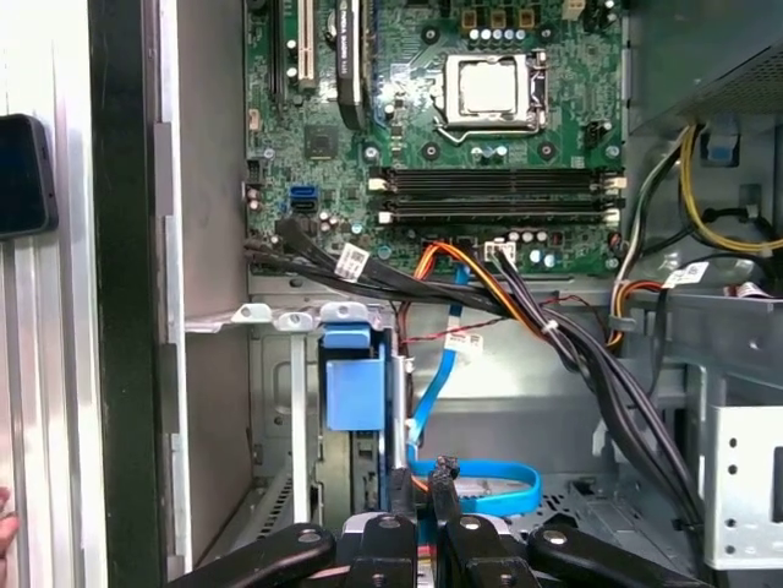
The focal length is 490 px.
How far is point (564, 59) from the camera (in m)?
0.310
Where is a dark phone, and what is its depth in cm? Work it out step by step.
Pixel: (28, 205)
Endpoints: (28, 116), (28, 234)
Span in the image = 234 − 116 = 118 px
Physical span ≈ 7.7 cm
Depth = focal length × physical span / span in the image = 490 × 7.7 / 118 = 32.0 cm
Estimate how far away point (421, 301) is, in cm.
26.1
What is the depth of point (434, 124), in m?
0.311
